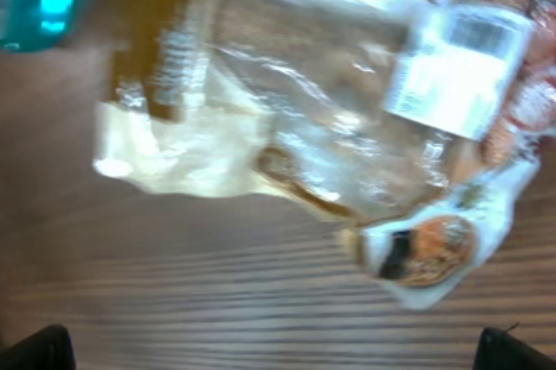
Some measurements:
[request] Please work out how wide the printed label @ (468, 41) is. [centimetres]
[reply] about 4 centimetres
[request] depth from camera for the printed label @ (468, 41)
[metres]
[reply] about 0.18 metres
